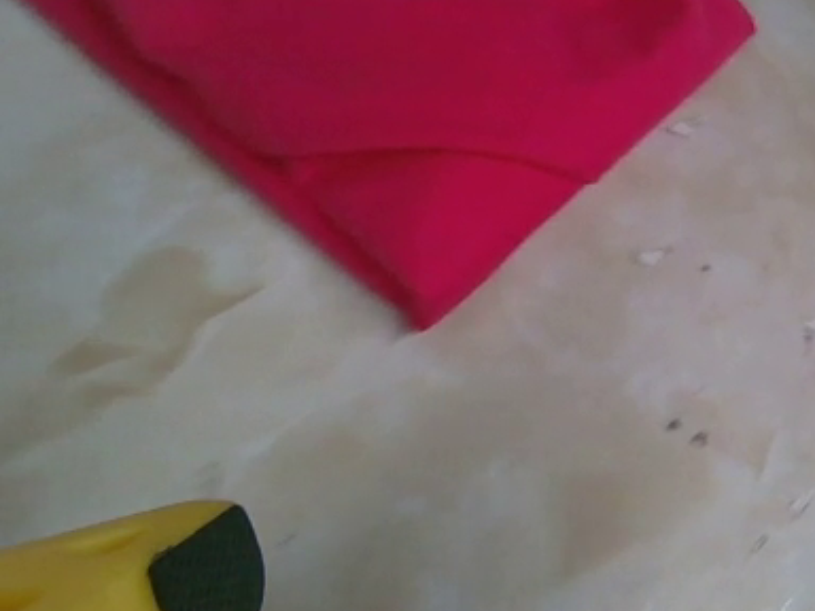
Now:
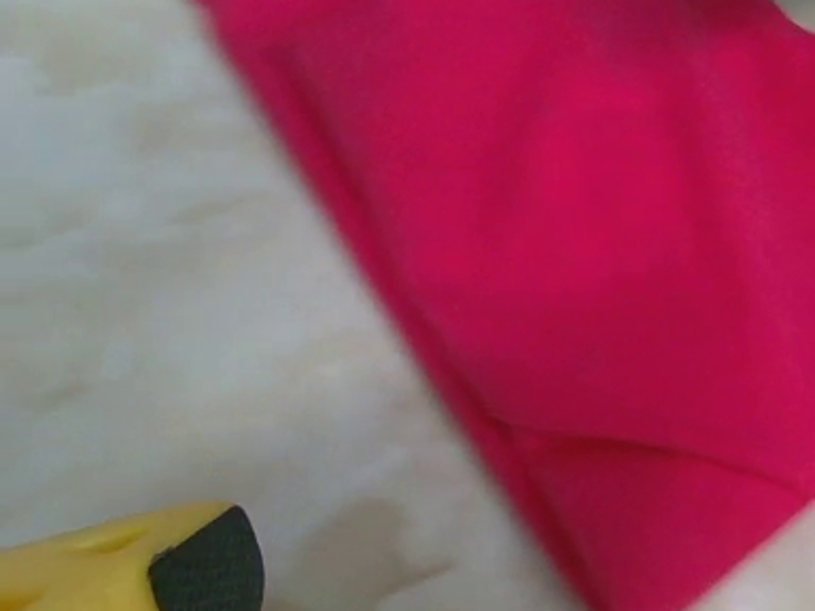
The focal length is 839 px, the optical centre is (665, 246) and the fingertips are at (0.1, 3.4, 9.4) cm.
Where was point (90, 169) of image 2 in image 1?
out of view
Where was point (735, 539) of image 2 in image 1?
[519, 219]
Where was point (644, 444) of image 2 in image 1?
[413, 149]
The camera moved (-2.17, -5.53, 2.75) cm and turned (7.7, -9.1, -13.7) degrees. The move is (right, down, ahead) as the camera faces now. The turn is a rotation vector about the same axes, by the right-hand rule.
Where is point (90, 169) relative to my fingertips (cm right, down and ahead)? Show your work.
In image 1: out of view, so can't triangulate
Estimated depth ≈ 21.9 cm
Right of the camera ≈ -15.2 cm
Down from the camera ≈ -2.1 cm
From the fingertips = (right, down, depth) - fingertips = (-15.2, -2.1, 21.9) - (0.1, 3.4, 9.4) = (-15.3, -5.5, 12.5) cm
Between the fingers? no
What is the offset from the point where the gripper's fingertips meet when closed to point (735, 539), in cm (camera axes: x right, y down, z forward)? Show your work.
In image 1: (519, 219)
Lens distortion: small
Corrected for the turn = (519, 219) rotated by (-7.7, 9.1, 13.7) degrees = (649, 313)
Shift in y = 313 - 539 = -226 px
Pixels from centre = 313 - 246 = 67 px
Depth = (focal length × move down - pixels from centre × move ahead) / shift = (839 × (-5.53) - 67 × 2.75) / (-226) = (-4639.67 - 184.25) / (-226) = -4823.92 / (-226) = 21.3 cm
Right of the camera = (x - centre x) × depth / focal length = (735 - 665) × 21.3 / 839 = 1.8 cm
Down from the camera = (y - centre y) × depth / focal length = (539 - 246) × 21.3 / 839 = 7.4 cm
From the fingertips = (right, down, depth) - fingertips = (1.8, 7.4, 21.3) - (0.1, 3.4, 9.4) = (1.7, 4.0, 11.9) cm
Between the fingers? no
